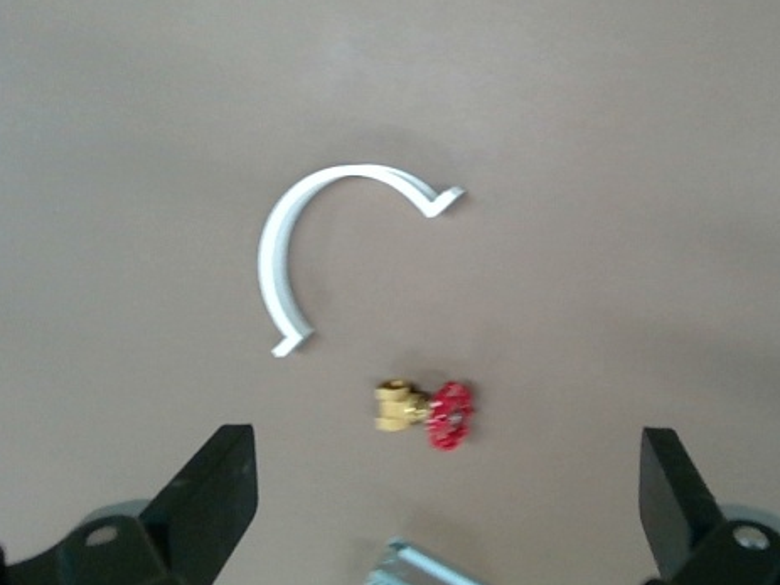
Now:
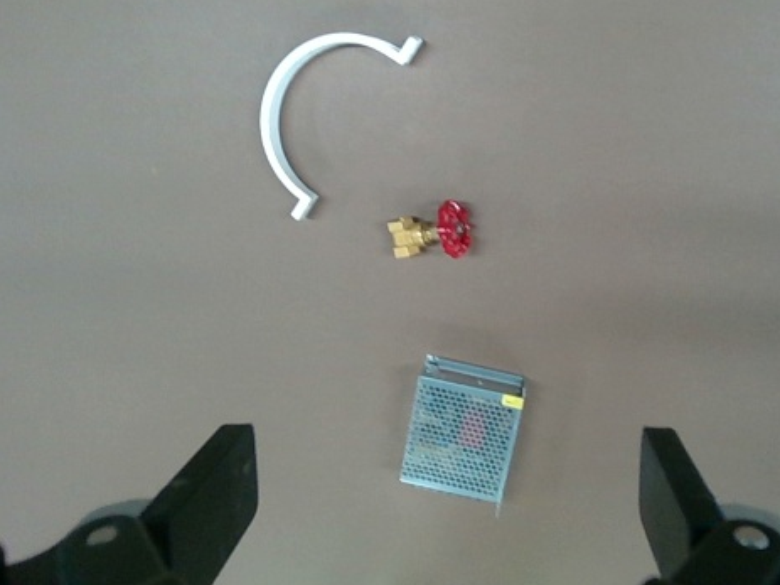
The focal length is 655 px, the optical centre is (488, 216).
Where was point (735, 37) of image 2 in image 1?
out of view
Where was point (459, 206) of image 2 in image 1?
[462, 389]
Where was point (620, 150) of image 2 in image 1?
[665, 369]
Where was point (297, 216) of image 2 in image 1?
[281, 354]
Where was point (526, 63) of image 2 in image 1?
[575, 244]
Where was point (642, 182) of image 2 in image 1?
[683, 412]
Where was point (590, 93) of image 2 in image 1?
[643, 295]
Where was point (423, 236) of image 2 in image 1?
[415, 413]
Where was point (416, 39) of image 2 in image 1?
[455, 191]
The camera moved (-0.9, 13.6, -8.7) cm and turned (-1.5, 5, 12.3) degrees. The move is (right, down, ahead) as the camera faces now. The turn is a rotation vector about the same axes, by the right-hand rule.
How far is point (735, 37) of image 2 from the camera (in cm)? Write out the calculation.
Match in image 1: out of view, so can't triangulate
Estimated depth ~ 57.2 cm
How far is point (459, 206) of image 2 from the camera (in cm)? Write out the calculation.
Match in image 1: (462, 389)
Lens distortion: small
With the camera's turn undone = (462, 389) rotated by (1.5, -5, -12.3) degrees = (441, 379)
Disparity in y = 379 - 206 = 173 px
Pixels from centre = 379 - 216 = 163 px
Depth = (focal length * move down - pixels from centre * move ahead) / disparity = (655 * 13.6 - 163 * (-8.7)) / 173 = (8908 - (-1418.1)) / 173 = 10326.1 / 173 = 59.7 cm
